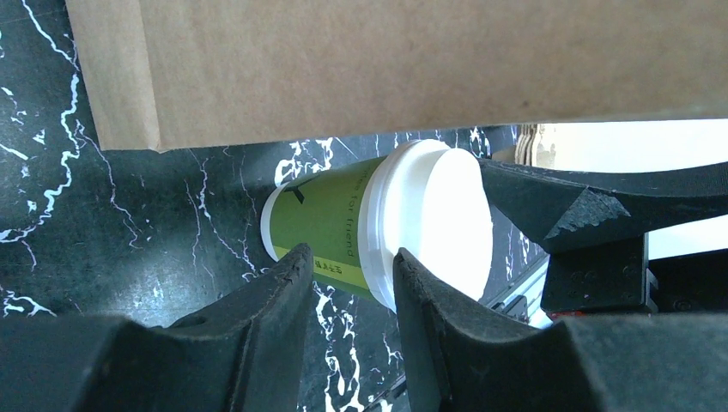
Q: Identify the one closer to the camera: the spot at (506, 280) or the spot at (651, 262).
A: The spot at (651, 262).
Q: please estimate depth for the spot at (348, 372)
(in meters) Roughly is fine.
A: ~0.30m.
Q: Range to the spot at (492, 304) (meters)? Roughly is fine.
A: ~0.49m.
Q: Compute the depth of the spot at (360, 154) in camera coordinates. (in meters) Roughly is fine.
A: ~0.30m.
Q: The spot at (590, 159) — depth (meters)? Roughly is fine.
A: ~0.62m.
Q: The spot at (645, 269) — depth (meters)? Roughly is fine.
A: ~0.17m.
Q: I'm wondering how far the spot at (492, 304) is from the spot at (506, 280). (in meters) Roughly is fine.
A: ~0.05m.
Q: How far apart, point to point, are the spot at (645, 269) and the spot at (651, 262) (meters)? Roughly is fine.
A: ~0.01m.
